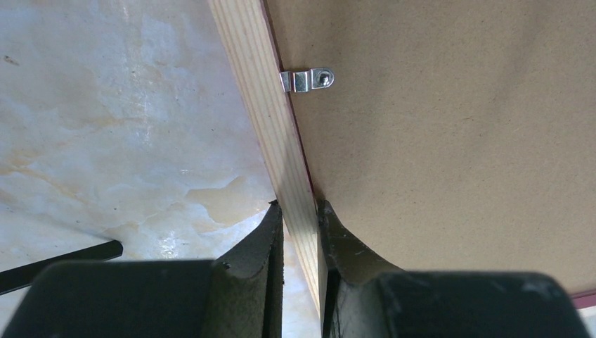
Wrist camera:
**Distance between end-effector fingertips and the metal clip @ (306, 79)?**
Looks like 2.4 inches.

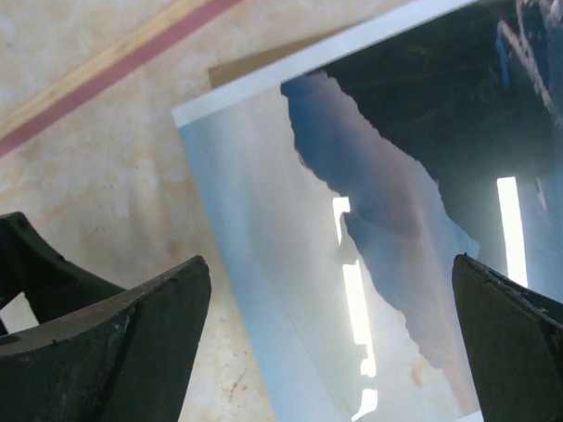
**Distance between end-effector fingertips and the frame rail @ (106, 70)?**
Looks like 10.5 inches.

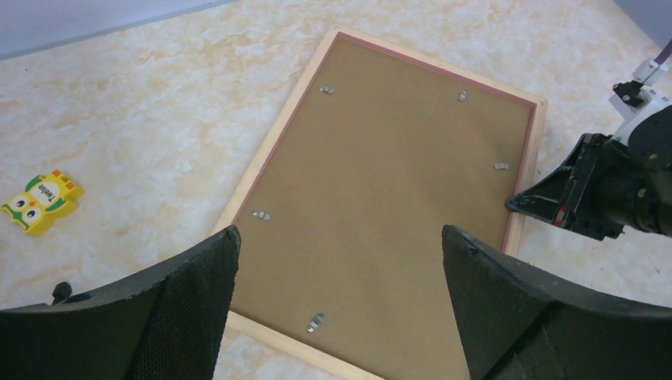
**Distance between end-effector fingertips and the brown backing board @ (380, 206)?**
Looks like 11.1 inches.

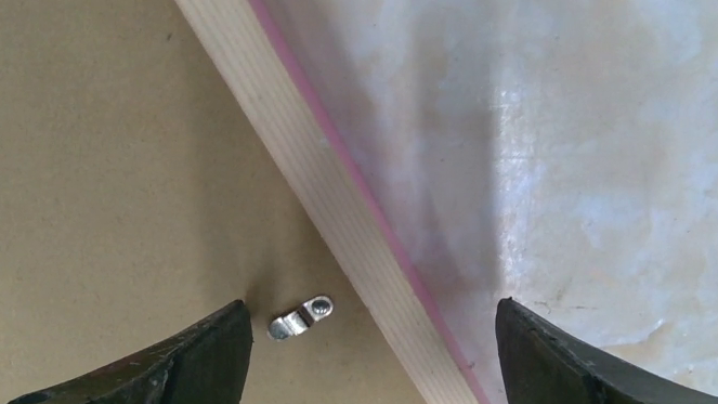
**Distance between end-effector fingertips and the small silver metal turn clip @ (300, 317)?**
Looks like 1.1 inches.

